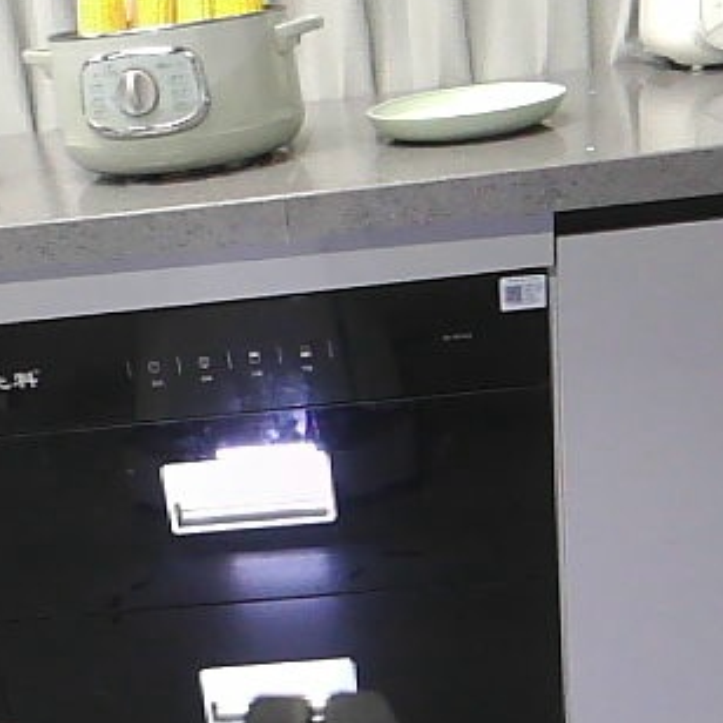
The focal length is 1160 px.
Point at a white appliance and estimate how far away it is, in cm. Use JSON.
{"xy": [703, 10], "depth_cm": 129.3}
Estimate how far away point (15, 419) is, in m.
1.10
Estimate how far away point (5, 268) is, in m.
1.02
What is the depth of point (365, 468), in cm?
110.7
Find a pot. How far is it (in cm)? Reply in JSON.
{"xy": [203, 92], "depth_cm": 106.1}
